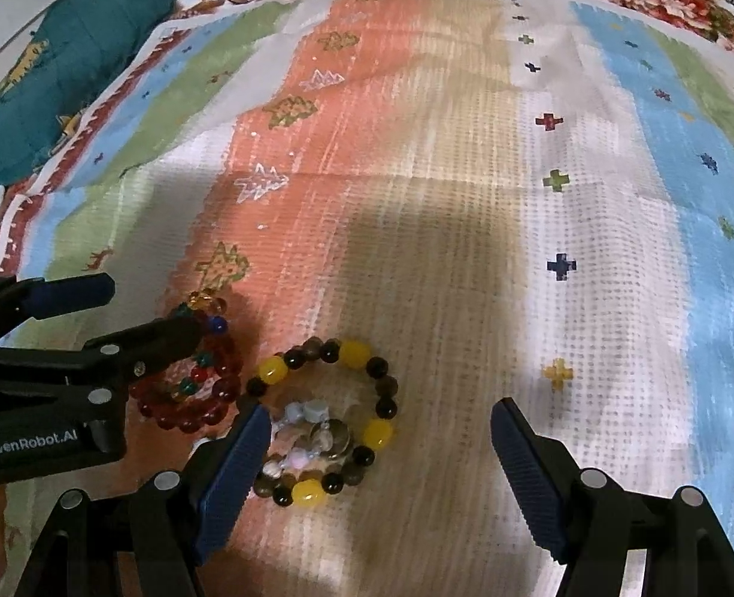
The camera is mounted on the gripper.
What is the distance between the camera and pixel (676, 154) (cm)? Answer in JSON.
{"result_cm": 18.5}
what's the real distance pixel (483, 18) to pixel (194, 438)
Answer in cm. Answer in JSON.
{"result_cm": 47.1}
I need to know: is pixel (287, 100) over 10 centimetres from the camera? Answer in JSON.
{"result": true}
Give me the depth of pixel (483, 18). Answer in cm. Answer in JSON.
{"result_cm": 31.3}
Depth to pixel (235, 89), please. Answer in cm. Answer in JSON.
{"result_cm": 30.7}
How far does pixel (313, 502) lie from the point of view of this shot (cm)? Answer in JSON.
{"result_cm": 14.1}
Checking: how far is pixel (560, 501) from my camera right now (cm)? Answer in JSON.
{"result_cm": 6.4}
